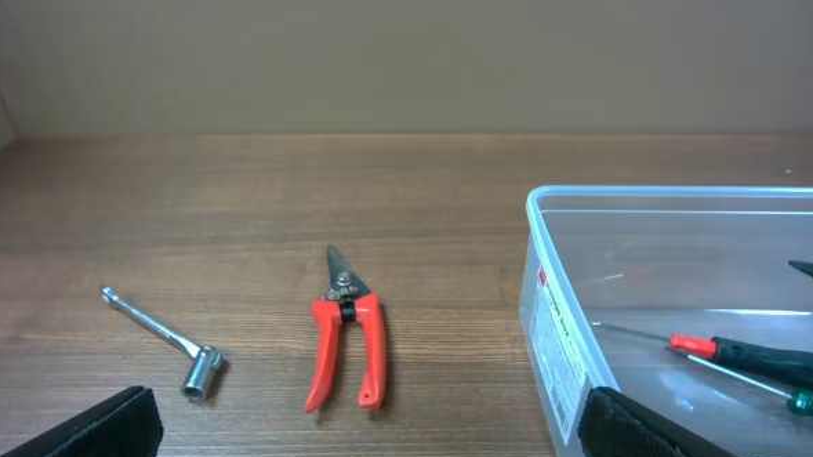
distance from fingertips to the red pliers ... 24.4 cm
TCP lateral offset to the printed label ... right: 8.9 cm
L/R of the container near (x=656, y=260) w.r.t. gripper ... right
forward gap from fingertips along the approach axis to the printed label ... 9.7 cm
